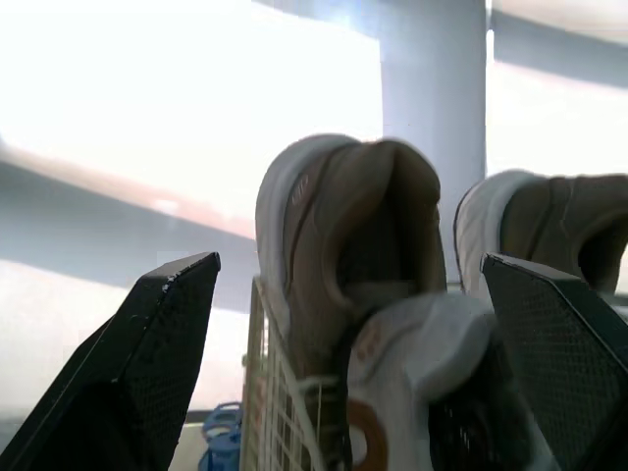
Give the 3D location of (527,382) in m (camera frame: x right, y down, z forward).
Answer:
(0.048, 0.033, 0.085)

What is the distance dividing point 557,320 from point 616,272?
23.0 cm

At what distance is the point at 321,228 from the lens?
169mm

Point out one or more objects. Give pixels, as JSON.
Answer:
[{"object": "white shoe", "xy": [422, 363]}]

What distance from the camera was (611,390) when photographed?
59 mm

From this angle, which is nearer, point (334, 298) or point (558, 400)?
point (558, 400)

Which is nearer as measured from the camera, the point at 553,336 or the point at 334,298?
the point at 553,336

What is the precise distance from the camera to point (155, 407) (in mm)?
67

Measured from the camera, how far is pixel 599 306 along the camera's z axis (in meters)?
0.070

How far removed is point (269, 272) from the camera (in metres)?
0.192

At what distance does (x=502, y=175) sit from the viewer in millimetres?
272

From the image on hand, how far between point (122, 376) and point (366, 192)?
0.411 ft

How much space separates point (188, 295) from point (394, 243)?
0.440 feet

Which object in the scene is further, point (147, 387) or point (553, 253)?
point (553, 253)

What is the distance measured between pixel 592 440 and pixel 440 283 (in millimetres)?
133

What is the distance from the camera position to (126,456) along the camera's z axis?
0.064 metres

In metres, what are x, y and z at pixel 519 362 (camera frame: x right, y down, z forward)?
(0.048, 0.030, 0.088)

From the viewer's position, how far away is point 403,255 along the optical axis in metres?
0.196
